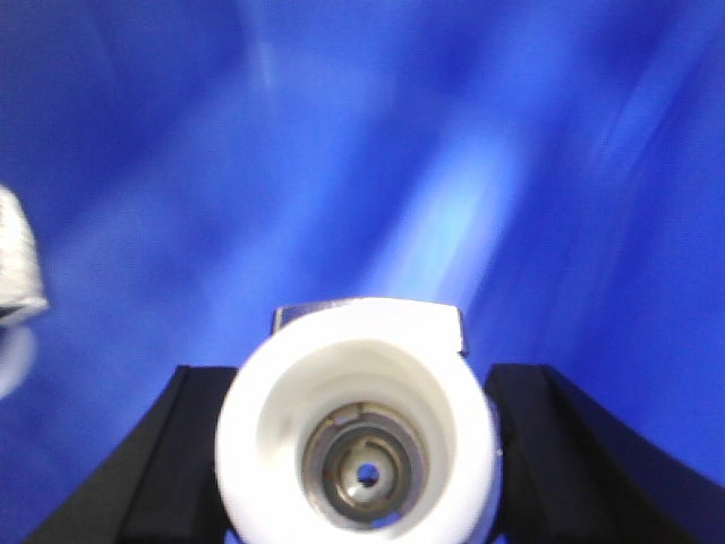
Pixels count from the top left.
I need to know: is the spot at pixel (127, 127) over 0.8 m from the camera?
No.

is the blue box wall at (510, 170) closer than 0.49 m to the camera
Yes.

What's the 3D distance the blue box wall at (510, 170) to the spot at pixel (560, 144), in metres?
0.035 m.

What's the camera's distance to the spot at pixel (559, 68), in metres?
0.362 m.

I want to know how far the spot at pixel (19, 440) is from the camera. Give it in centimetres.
26.8 cm.

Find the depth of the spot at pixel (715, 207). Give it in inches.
10.4 in.

